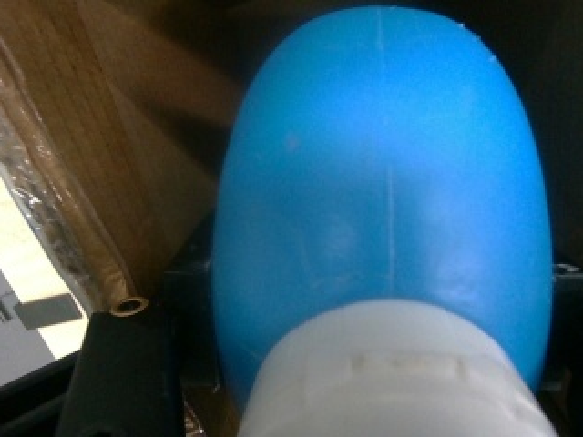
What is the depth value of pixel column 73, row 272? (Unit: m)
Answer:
0.063m
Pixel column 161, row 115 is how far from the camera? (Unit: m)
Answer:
0.098m
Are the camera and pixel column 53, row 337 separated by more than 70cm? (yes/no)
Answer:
no
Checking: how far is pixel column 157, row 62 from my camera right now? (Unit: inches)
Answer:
4.0in
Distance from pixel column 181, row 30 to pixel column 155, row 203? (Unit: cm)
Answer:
6.5cm
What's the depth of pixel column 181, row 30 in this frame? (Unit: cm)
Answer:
12.3cm
